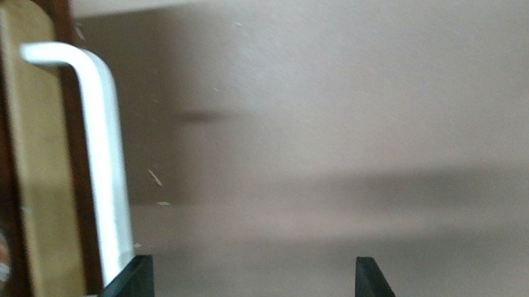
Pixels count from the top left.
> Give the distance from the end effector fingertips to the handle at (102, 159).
91 millimetres.
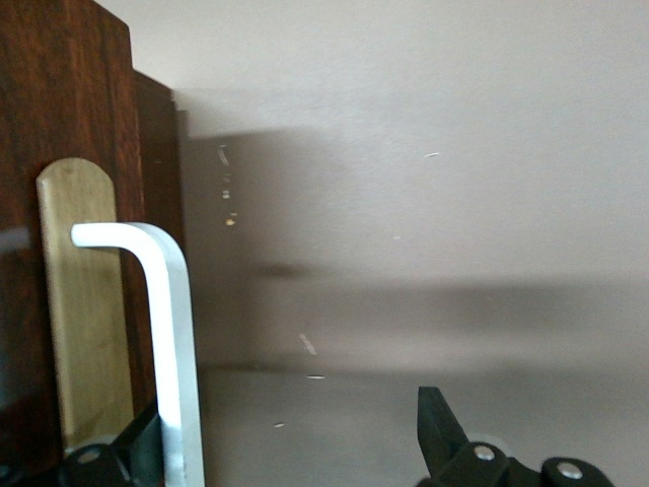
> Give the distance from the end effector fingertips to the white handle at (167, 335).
69 millimetres.
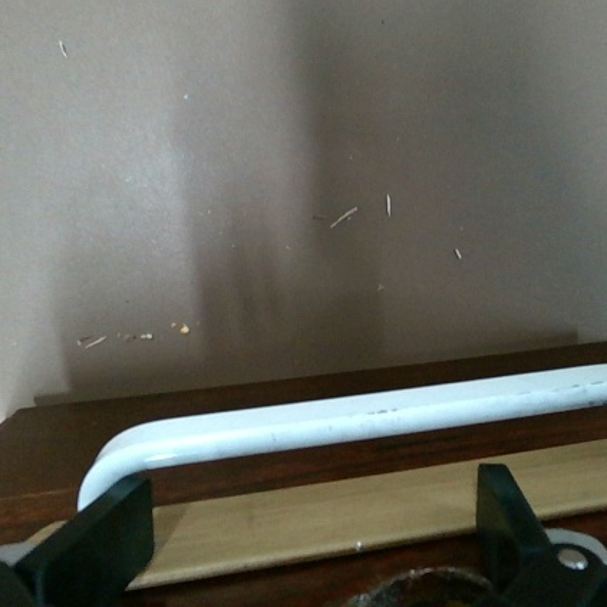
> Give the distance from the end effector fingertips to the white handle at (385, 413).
35 millimetres.
